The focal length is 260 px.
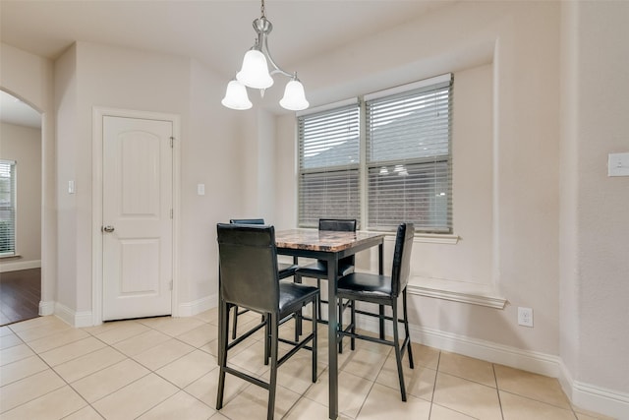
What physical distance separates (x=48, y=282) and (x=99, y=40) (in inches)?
101

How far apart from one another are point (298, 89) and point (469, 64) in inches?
60.2

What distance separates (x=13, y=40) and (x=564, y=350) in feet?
17.0

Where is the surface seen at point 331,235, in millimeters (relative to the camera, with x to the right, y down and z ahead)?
(135, 200, 2070)

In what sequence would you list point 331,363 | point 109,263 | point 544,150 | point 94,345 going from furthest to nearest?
point 109,263 > point 94,345 > point 544,150 > point 331,363

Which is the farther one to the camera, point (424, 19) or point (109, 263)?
point (109, 263)

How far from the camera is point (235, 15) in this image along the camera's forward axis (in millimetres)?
2219

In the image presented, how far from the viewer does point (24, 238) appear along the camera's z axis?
4988mm

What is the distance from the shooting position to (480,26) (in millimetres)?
1991

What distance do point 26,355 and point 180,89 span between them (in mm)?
2651

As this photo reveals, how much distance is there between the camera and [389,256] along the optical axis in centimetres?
261

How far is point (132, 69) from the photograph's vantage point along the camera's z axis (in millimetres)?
2688

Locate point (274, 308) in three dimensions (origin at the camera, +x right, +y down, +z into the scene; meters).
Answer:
(-0.20, 0.50, 1.34)

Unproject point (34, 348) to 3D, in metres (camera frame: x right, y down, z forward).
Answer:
(-2.26, 1.12, 2.14)

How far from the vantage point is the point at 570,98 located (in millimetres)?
1585

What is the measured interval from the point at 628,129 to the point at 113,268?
3997 mm

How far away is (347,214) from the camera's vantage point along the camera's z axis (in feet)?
9.89

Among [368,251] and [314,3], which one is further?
[368,251]

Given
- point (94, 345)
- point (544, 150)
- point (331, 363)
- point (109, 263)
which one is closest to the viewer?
point (331, 363)

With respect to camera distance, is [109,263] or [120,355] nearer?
[120,355]

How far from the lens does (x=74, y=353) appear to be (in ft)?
6.79

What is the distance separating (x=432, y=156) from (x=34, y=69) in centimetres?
416

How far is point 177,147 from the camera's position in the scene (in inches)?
110
